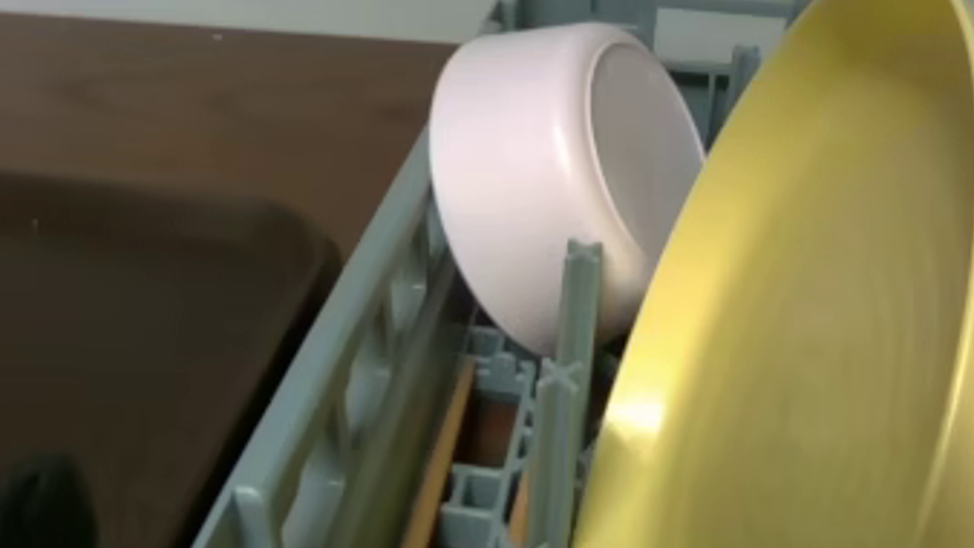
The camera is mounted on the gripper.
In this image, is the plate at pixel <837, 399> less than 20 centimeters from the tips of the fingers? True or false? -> True.
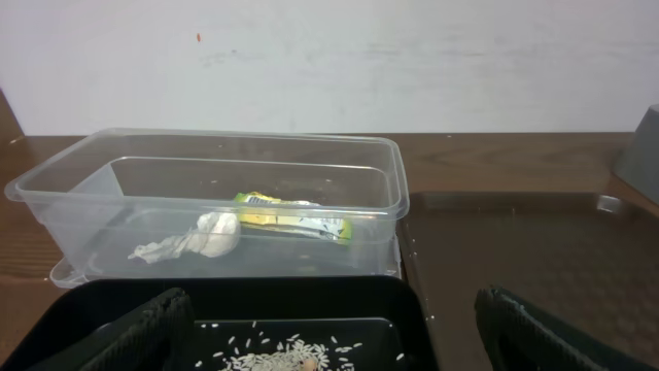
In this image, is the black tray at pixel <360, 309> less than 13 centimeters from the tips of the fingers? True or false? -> False.
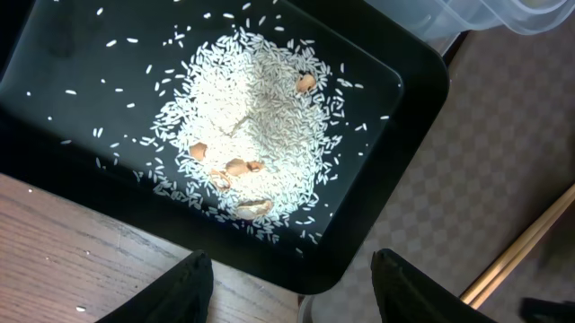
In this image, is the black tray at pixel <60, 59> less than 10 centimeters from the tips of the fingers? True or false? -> False.
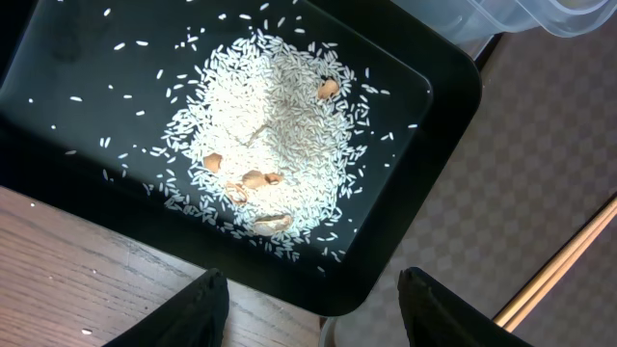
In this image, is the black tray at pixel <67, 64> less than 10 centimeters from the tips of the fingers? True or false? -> False.
